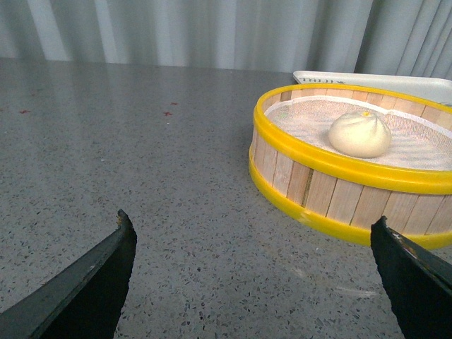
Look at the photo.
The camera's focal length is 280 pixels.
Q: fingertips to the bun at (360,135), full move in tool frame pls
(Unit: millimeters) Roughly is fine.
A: In the end effector's own frame, reaching the bun at (360,135) takes a move of 118 mm right, 31 mm down and 168 mm forward.
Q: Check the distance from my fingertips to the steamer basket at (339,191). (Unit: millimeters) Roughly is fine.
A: Estimated at 123 mm.
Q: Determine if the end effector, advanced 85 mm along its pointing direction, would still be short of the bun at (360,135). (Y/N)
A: Y
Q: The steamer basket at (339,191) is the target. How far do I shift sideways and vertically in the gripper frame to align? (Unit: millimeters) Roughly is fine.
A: The gripper should go 72 mm right and 42 mm down.
